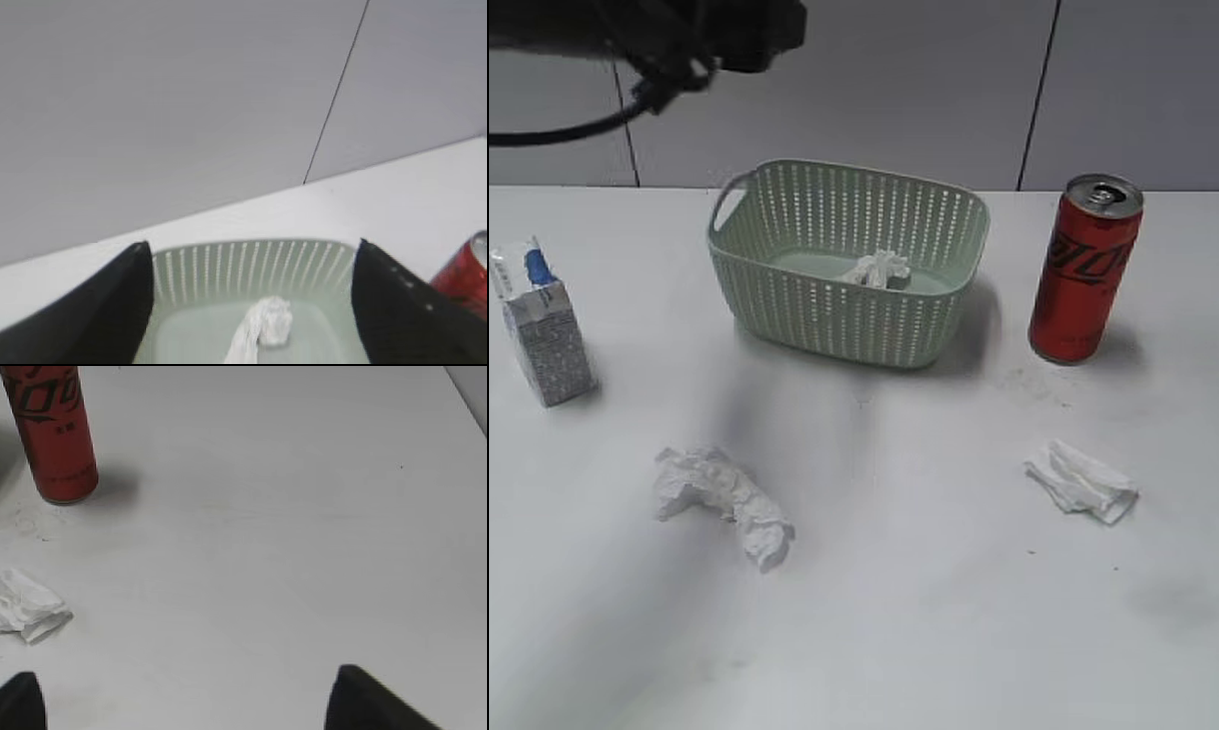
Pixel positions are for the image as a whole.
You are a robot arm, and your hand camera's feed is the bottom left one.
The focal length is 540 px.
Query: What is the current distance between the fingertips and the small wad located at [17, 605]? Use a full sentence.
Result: The distance separating the small wad located at [17, 605] from the fingertips is 286 mm.
